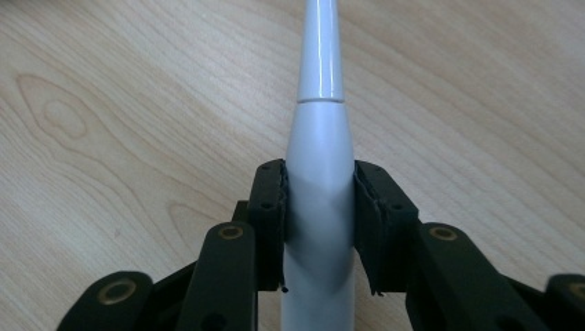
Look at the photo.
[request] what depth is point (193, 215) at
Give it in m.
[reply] 0.132 m.
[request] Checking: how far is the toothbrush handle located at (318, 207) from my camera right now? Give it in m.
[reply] 0.089 m.
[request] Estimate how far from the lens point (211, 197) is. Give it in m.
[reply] 0.132 m.
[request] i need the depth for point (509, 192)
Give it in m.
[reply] 0.126 m.
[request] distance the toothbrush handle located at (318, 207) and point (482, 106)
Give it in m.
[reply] 0.094 m.
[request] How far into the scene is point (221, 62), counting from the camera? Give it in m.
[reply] 0.137 m.
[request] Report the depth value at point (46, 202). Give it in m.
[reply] 0.136 m.
